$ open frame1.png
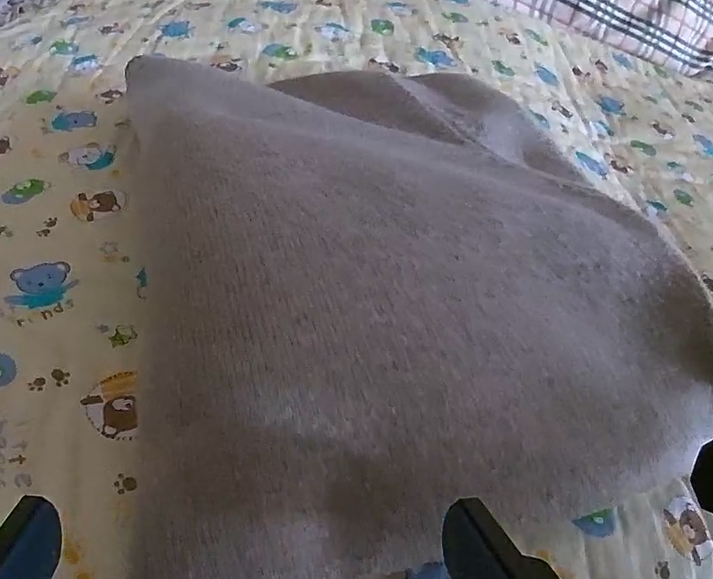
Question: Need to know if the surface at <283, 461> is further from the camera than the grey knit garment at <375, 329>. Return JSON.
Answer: {"estimate": false}

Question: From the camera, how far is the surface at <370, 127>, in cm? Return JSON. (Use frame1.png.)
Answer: {"estimate_cm": 25.6}

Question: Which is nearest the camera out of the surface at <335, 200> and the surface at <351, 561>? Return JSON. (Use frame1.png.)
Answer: {"estimate": "surface at <351, 561>"}

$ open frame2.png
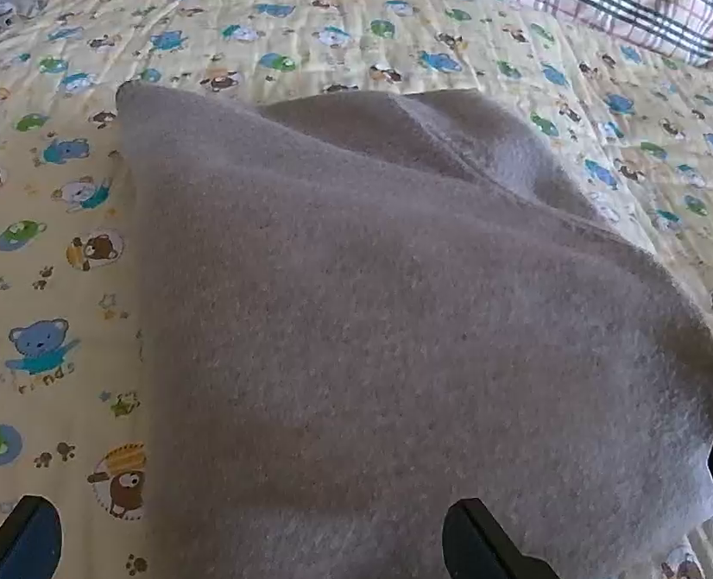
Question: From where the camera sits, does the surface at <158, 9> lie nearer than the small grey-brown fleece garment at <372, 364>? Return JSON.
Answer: {"estimate": false}

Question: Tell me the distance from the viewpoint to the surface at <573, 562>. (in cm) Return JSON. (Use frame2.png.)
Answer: {"estimate_cm": 14.1}

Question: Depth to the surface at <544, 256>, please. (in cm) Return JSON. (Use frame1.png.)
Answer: {"estimate_cm": 19.1}

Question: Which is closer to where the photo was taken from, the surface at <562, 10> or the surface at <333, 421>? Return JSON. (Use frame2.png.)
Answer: {"estimate": "surface at <333, 421>"}

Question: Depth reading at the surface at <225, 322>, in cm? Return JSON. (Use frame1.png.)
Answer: {"estimate_cm": 13.7}

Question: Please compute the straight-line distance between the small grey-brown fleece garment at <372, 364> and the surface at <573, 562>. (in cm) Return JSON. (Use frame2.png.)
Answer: {"estimate_cm": 8.9}

